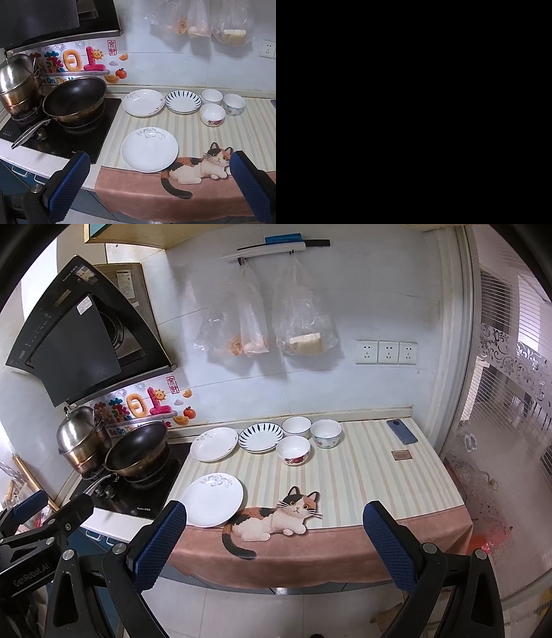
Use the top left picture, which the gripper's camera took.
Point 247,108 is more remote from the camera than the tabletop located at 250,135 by 13.1 centimeters.
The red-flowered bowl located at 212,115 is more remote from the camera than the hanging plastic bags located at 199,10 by 15.6 centimeters.
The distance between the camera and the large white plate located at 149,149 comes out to 65.0 centimeters.
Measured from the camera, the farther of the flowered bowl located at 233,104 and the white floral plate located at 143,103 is the white floral plate.
